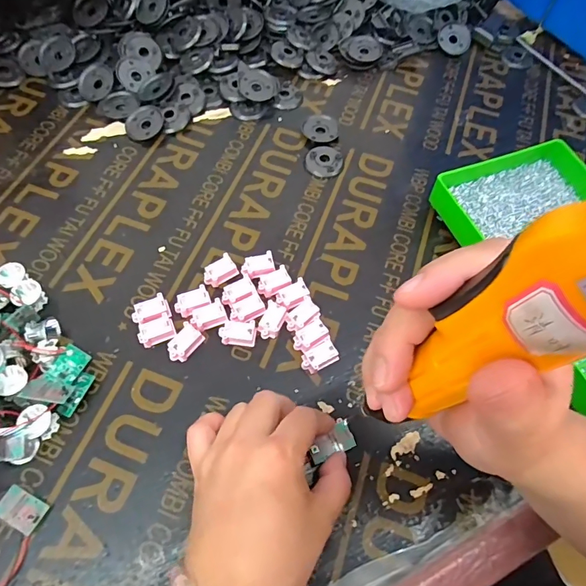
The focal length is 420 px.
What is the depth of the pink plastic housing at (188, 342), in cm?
33.9
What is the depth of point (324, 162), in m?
0.444
